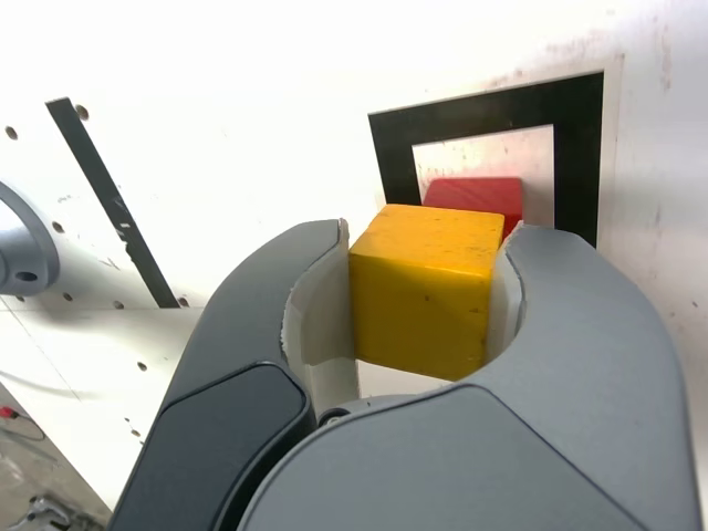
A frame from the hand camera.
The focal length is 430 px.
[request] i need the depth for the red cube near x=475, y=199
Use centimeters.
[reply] 18.7
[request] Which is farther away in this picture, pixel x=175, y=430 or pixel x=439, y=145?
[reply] pixel x=439, y=145
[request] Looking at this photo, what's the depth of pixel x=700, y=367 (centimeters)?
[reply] 22.3
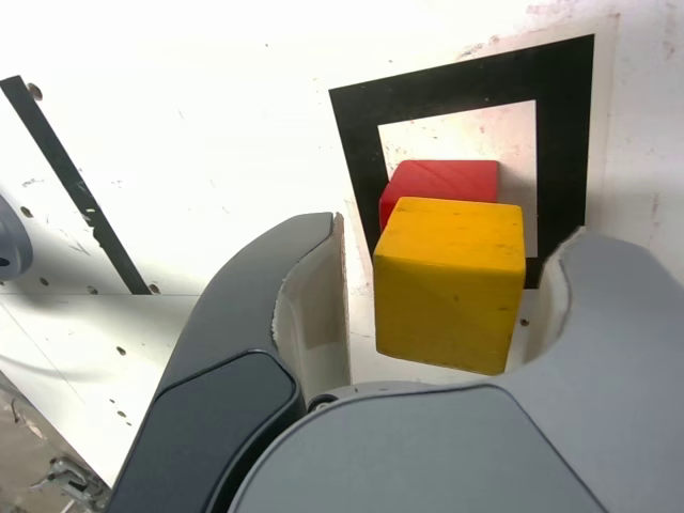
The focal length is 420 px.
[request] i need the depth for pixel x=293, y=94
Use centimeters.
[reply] 18.3
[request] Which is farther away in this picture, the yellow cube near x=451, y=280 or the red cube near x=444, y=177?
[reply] red cube
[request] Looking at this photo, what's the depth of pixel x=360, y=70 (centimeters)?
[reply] 16.9
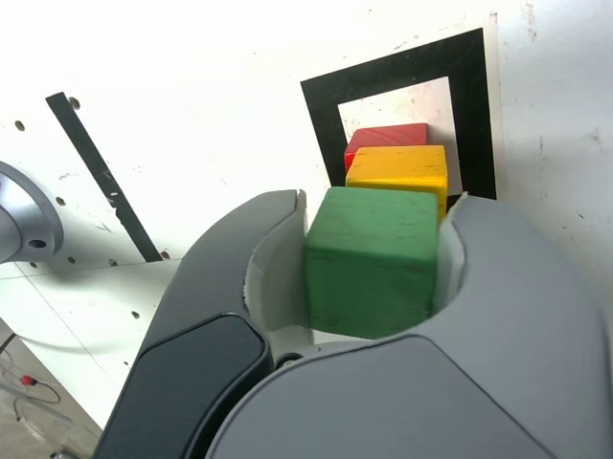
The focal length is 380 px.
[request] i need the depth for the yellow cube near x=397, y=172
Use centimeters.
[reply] 15.1
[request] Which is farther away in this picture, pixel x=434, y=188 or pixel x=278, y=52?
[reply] pixel x=278, y=52
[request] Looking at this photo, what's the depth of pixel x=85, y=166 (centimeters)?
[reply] 29.8
